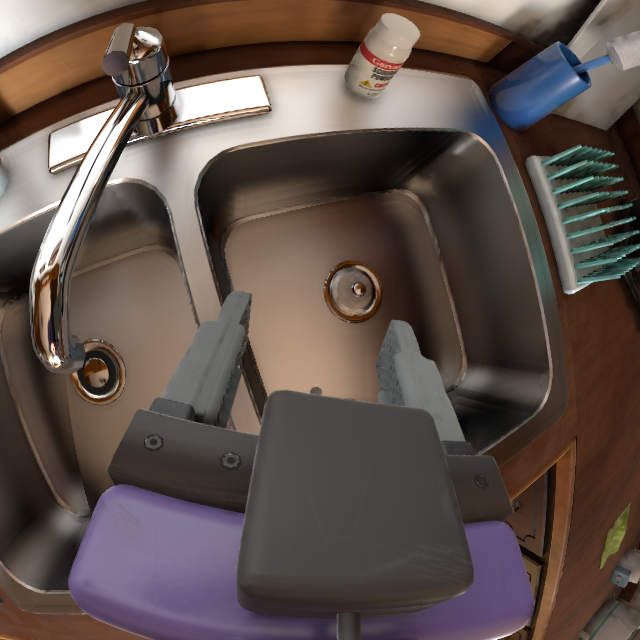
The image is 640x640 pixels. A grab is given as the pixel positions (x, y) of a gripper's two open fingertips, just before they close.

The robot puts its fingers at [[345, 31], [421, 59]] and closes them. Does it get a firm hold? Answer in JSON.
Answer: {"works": true}

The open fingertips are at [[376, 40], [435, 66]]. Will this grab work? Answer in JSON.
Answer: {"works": false, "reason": "finger_hits_object"}

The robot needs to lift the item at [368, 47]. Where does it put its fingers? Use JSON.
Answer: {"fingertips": [[356, 31], [415, 65]]}

